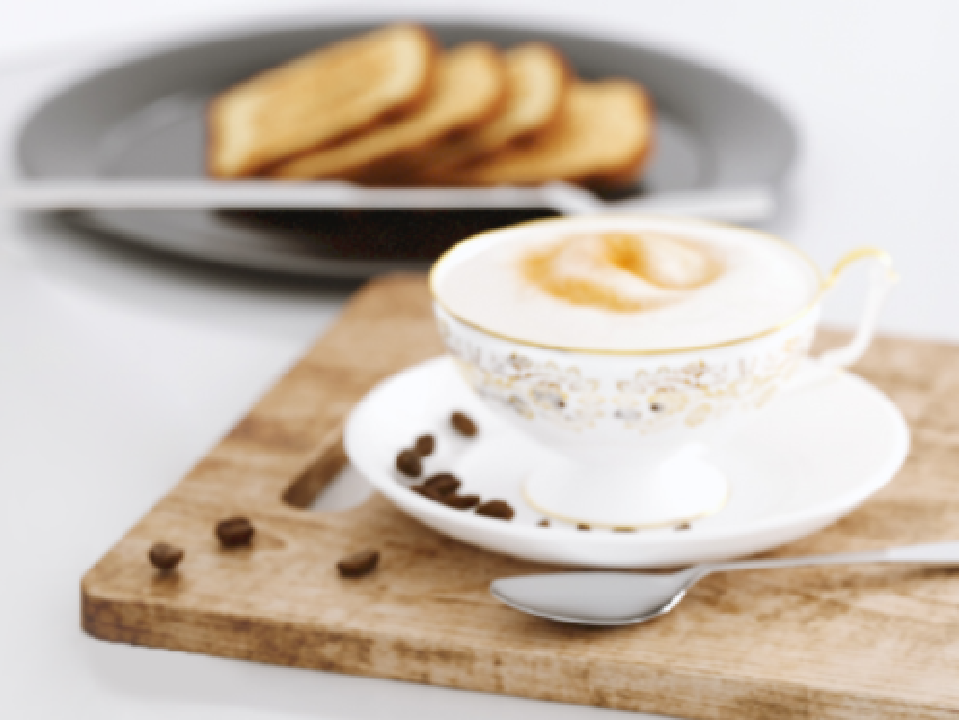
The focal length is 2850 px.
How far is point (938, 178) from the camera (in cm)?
112.2
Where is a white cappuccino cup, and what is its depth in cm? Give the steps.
Position in the image: (633, 350)
Edge pixels: (456, 361), (873, 331)
Span in pixels = √((873 − 456)² + (361 − 331)²) = 418 px
Physical span ≈ 10.9 cm
Depth = focal length × physical span / span in pixels = 2850 × 10.9 / 418 = 74.3 cm
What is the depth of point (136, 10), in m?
1.408
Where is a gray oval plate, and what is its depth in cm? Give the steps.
Position in the image: (365, 242)
Edge pixels: (24, 161), (794, 132)
Span in pixels = √((794 − 24)² + (161 − 132)²) = 771 px
Physical span ≈ 28.4 cm
Depth = focal length × physical span / span in pixels = 2850 × 28.4 / 771 = 105.0 cm
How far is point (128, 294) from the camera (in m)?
0.965
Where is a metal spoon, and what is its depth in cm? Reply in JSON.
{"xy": [672, 585], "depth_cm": 72.6}
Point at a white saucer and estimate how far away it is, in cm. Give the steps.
Position in the image: (757, 466)
Edge pixels: (352, 462), (892, 473)
Span in pixels = √((892 − 352)² + (473 − 462)²) = 540 px
Physical span ≈ 15.0 cm
Depth = focal length × physical span / span in pixels = 2850 × 15.0 / 540 = 79.2 cm
